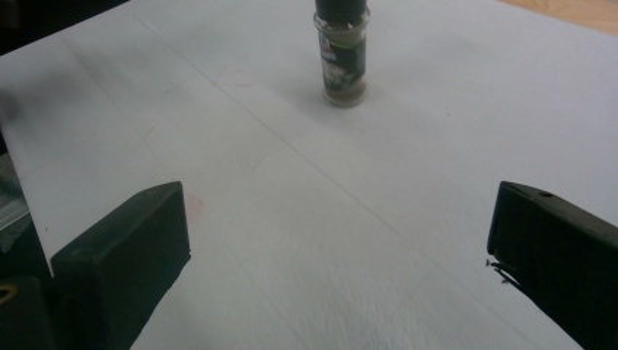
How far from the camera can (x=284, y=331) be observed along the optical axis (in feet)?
0.63

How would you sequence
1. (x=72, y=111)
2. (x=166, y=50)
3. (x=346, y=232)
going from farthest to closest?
(x=166, y=50) > (x=72, y=111) > (x=346, y=232)

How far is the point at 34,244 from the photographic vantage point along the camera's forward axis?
0.25 metres

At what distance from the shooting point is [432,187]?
0.771ft

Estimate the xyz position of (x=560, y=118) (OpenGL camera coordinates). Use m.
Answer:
(0.205, 0.045, -0.256)

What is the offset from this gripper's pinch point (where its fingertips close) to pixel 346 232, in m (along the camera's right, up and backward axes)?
(0.018, -0.034, -0.111)

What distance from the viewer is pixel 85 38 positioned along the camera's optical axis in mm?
419

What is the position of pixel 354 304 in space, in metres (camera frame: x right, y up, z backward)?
(0.029, -0.080, -0.196)

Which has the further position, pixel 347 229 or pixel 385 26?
pixel 385 26

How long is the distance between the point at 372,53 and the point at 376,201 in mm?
180

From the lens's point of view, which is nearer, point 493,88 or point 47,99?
point 493,88

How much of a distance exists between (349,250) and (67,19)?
519mm

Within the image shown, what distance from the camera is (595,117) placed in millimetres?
253

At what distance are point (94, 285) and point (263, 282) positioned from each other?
162mm

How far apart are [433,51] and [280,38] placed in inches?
6.73

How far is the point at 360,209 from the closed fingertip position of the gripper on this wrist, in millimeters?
124

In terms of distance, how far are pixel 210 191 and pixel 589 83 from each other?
337mm

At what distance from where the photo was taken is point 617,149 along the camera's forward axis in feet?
0.77

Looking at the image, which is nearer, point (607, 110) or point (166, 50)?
point (607, 110)

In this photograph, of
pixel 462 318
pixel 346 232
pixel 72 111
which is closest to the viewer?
pixel 462 318

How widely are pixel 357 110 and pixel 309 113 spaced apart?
0.145ft

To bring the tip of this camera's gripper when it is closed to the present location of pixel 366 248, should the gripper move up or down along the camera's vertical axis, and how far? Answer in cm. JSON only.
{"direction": "down", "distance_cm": 4.4}

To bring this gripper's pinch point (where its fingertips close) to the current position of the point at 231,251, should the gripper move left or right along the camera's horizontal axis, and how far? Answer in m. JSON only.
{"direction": "left", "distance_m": 0.064}

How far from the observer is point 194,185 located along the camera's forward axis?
26.2 cm

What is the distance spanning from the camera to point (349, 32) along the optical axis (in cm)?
23.0

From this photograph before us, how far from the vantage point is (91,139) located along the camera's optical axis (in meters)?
0.31

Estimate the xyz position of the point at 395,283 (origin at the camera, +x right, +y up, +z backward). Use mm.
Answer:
(55, -69, -199)
